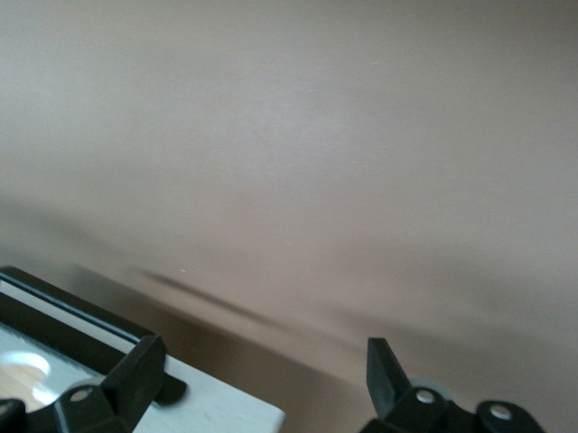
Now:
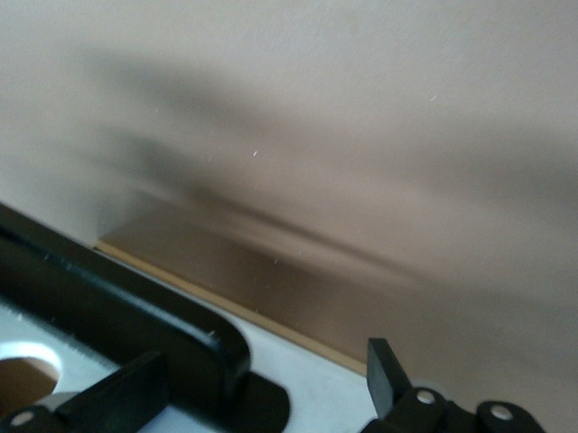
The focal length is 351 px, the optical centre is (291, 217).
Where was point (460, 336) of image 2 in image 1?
[315, 403]
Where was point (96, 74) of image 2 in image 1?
[75, 212]
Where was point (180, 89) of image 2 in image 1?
[134, 227]
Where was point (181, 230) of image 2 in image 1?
hidden
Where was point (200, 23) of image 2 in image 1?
[152, 191]
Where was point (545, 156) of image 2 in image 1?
[344, 280]
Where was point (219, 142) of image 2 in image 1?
[157, 263]
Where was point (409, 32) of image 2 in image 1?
[269, 209]
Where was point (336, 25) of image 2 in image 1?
[231, 201]
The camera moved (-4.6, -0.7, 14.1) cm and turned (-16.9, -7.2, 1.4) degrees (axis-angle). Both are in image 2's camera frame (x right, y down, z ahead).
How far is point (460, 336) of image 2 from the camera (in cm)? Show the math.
Match in image 1: (315, 403)
Lens distortion: small
Corrected for the turn = (315, 403) rotated by (16.9, 7.2, -1.4) degrees = (358, 286)
Disparity in x = 358 − 460 = -102 px
Pixels from centre = 358 − 291 = 67 px
Depth = (focal length × move right − pixels from centre × move ahead) / disparity = (351 × (-4.6) − 67 × 14.1) / (-102) = (-1614.6 − 944.7) / (-102) = -2559.3 / (-102) = 25.1 cm
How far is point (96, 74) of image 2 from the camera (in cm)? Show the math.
Match in image 1: (75, 212)
Lens distortion: small
Corrected for the turn = (75, 212) rotated by (16.9, 7.2, -1.4) degrees = (123, 114)
Disparity in y = 114 − 74 = 40 px
Pixels from centre = 114 − 217 = -103 px
Depth = (focal length × move down − pixels from centre × move ahead) / disparity = (351 × (-0.7) − (-103) × 14.1) / 40 = (-245.7 − (-1452.3)) / 40 = 1206.6 / 40 = 30.2 cm
